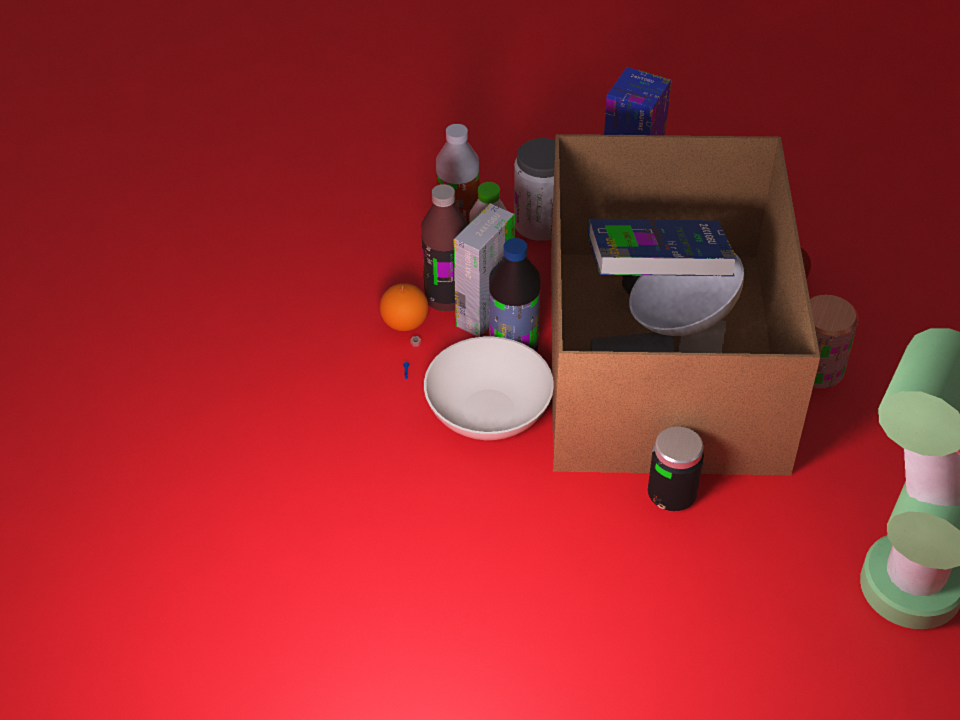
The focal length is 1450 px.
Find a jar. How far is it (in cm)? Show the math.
Position in the image: (534, 188)
Edge pixels: (531, 238), (535, 139)
Span in the image = √((535 − 531)² + (238 − 139)²) = 99 px
Real span ≈ 14.5 cm
Depth = focal length × real span ÷ span in the image = 1450 × 14.5 ÷ 99 = 212.4 cm
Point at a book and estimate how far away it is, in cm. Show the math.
Position in the image: (661, 247)
Edge pixels: (591, 247), (731, 247)
Span in the image = 731 − 591 = 140 px
Real span ≈ 17.9 cm
Depth = focal length × real span ÷ span in the image = 1450 × 17.9 ÷ 140 = 185.4 cm
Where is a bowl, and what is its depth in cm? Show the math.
Position in the image: (684, 301)
Edge pixels: (631, 312), (741, 288)
Span in the image = √((741 − 631)² + (312 − 288)²) = 113 px
Real span ≈ 14.5 cm
Depth = focal length × real span ÷ span in the image = 1450 × 14.5 ÷ 113 = 186.1 cm
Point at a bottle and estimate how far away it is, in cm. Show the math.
Position in the image: (515, 296)
Edge pixels: (489, 293), (539, 295)
Span in the image = √((539 − 489)² + (295 − 293)²) = 50 px
Real span ≈ 6.5 cm
Depth = focal length × real span ÷ span in the image = 1450 × 6.5 ÷ 50 = 188.5 cm
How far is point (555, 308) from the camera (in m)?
1.84
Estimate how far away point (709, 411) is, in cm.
174.6
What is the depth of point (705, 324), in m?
1.84
